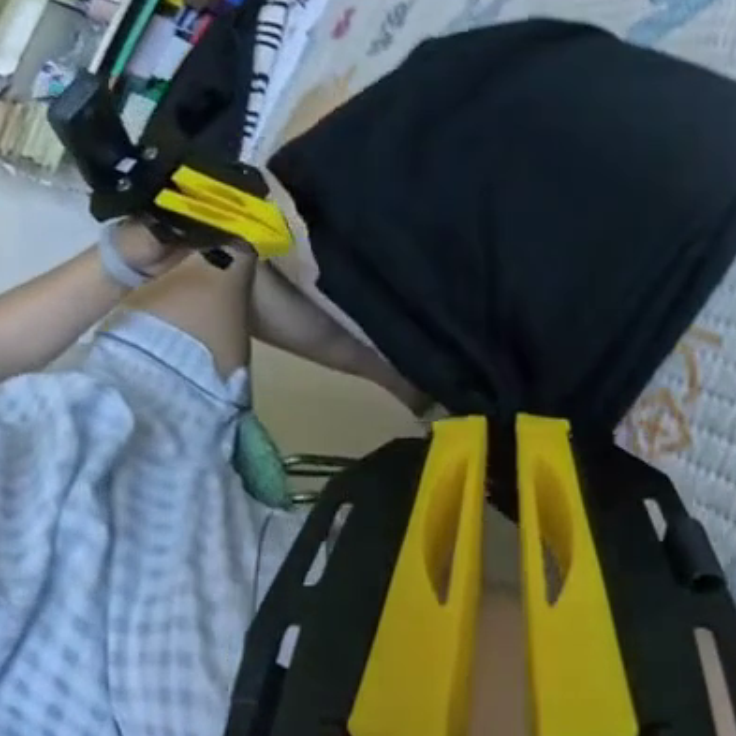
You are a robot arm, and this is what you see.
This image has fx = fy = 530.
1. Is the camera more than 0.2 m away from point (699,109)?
No
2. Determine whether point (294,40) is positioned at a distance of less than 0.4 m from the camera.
No
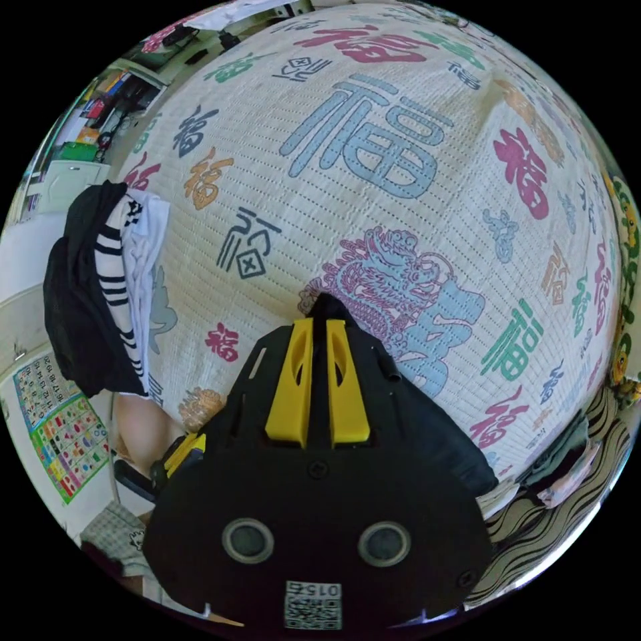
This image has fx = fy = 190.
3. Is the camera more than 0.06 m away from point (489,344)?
Yes
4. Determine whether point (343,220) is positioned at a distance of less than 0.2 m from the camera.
Yes
